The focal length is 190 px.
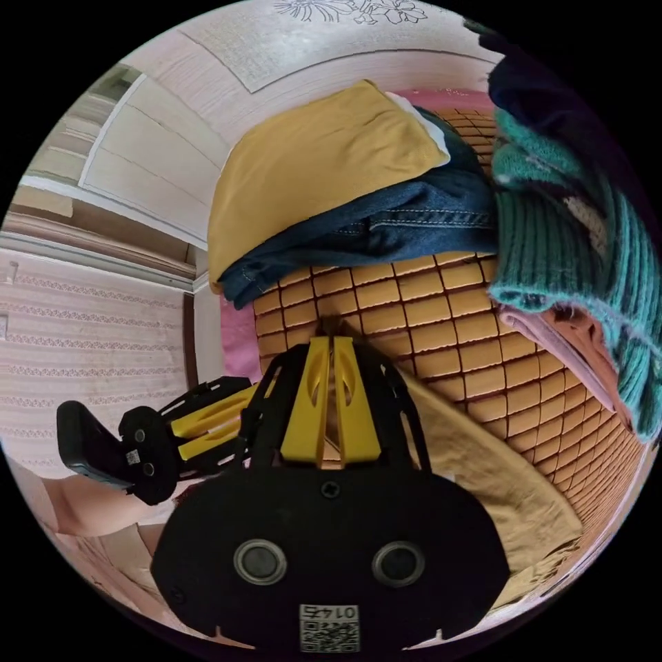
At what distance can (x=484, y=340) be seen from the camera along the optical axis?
0.132 meters

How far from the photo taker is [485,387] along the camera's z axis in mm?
131

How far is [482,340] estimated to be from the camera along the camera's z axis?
13.3 centimetres
